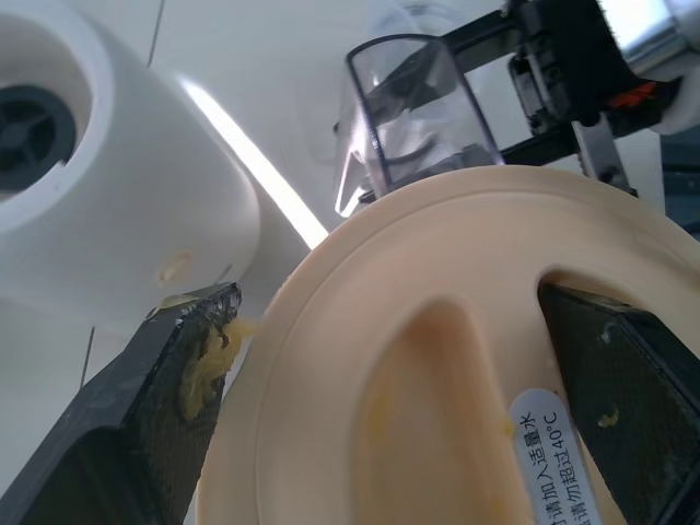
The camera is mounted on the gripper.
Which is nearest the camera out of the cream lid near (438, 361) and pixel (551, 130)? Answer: The cream lid near (438, 361), I think.
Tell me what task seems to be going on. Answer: gripping a round cream lid
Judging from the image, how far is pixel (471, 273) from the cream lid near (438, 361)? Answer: About 0.021 m, straight-line.
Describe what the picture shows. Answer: Two dark gripper jaws are at a round cream lid with a white label of Chinese text, with a white cylindrical object and a clear plastic part nearby.
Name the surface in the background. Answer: a white surface with dark seams
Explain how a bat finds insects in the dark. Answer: Many bats make high-pitched calls and listen for the echoes that bounce off insects.
